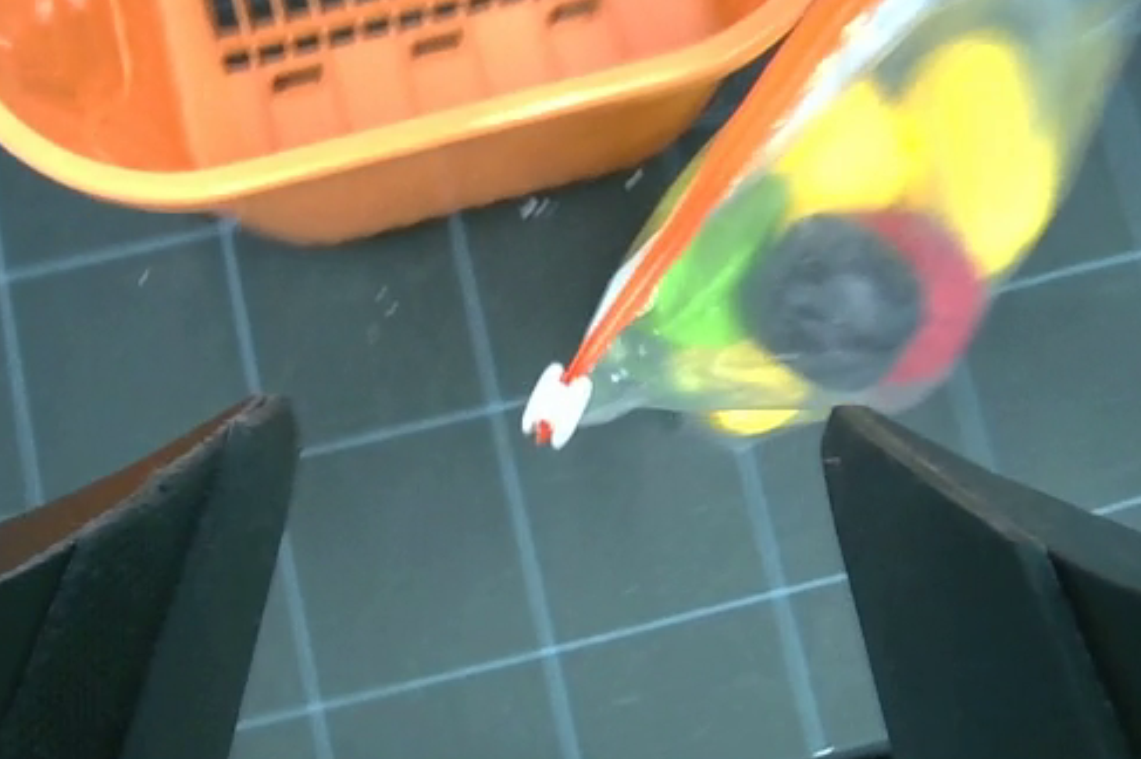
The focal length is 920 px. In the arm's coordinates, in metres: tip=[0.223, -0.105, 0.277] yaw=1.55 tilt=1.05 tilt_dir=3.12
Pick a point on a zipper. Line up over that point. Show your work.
Zipper: at (814, 78)
Going straight down, the gripper lands at: (559, 435)
Error right in the picture ≈ 0.059 m
Error up in the picture ≈ 0.082 m
Picture right, in the arm's axes = (cos(yaw), sin(yaw)) = (cos(1.55), sin(1.55)) = (0.021, 1.000)
Picture up, in the arm's axes = (-sin(yaw), cos(yaw)) = (-1.000, 0.021)
Move = error right × picture right + error up × picture up = 0.059 × (0.021, 1.000) + 0.082 × (-1.000, 0.021) = (-0.081, 0.061) m
Goal = tip + move = (0.223, -0.105) + (-0.081, 0.061) = (0.142, -0.044) m
Length of the move = √((-0.081)² + 0.061²) = 0.101 m
Lined up already (within 0.02 m)? 0.101 ≥ 0.02, so no
